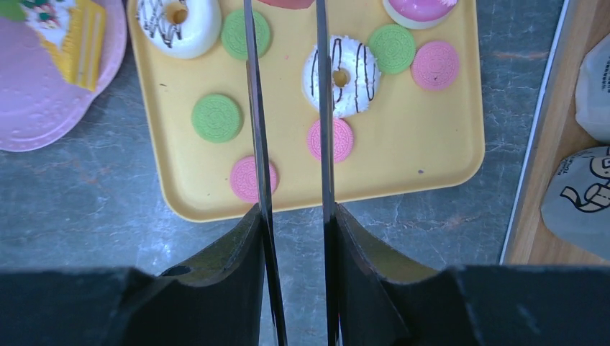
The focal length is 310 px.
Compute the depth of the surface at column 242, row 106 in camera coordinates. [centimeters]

Measured from the camera, the surface at column 242, row 106 is 28.9 centimeters away.

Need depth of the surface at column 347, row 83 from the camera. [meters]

The surface at column 347, row 83 lies at roughly 0.264 meters from the camera.

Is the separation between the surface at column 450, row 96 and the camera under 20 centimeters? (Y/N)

N

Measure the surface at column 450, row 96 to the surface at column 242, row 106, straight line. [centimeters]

Measured in 3D, the distance from the surface at column 450, row 96 to the surface at column 242, row 106 is 19.9 centimeters.

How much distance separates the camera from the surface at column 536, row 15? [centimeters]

The distance from the camera to the surface at column 536, row 15 is 29.4 centimeters.

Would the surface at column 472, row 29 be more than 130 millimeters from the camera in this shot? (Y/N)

Y

